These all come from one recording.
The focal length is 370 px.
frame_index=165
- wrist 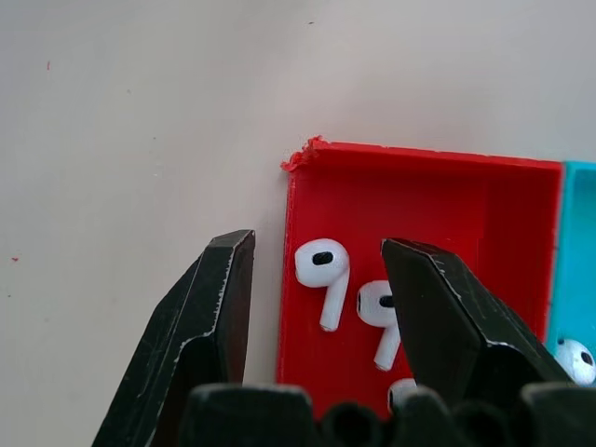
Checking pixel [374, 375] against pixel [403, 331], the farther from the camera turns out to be pixel [374, 375].
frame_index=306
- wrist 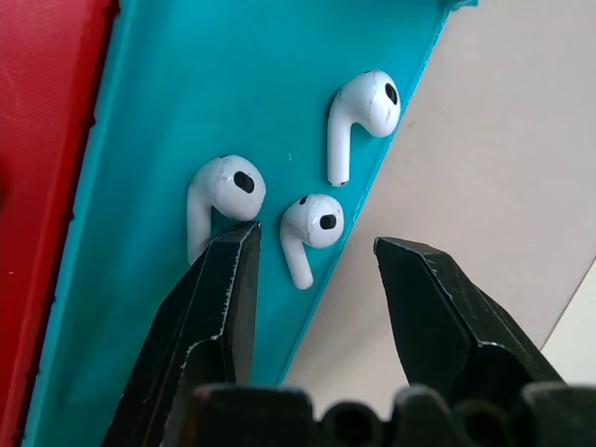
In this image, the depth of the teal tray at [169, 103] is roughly 8.0 cm.
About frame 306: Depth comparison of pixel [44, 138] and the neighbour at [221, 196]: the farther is the neighbour at [221, 196].
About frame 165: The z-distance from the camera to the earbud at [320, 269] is 10.9 cm.
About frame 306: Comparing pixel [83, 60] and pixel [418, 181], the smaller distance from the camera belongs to pixel [83, 60].
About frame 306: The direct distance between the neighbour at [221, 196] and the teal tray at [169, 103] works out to 2.3 cm.
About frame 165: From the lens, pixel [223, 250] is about 8.1 cm away.
